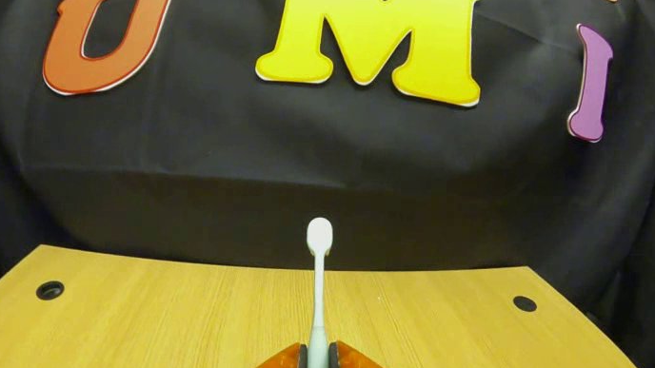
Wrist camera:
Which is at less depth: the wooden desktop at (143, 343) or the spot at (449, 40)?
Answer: wooden desktop at (143, 343)
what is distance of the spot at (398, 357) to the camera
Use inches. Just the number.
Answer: 11.9
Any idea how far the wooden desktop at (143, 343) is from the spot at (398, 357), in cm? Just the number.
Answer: 30.6
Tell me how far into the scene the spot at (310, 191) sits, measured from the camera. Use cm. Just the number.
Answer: 45.5
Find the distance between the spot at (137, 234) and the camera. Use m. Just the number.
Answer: 0.431
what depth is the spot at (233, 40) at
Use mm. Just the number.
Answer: 414
